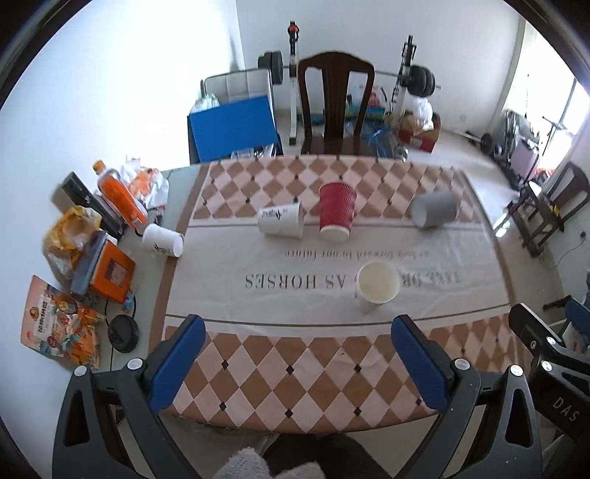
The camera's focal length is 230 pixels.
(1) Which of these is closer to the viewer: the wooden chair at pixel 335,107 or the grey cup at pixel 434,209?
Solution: The wooden chair at pixel 335,107 and the grey cup at pixel 434,209 differ in depth, and the closer of them is the grey cup.
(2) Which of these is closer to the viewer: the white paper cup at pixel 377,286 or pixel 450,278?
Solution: The white paper cup at pixel 377,286 and pixel 450,278 differ in depth, and the closer of them is the white paper cup at pixel 377,286.
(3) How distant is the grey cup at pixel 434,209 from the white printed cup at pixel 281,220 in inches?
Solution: From the white printed cup at pixel 281,220 to the grey cup at pixel 434,209 it is 13.8 inches.
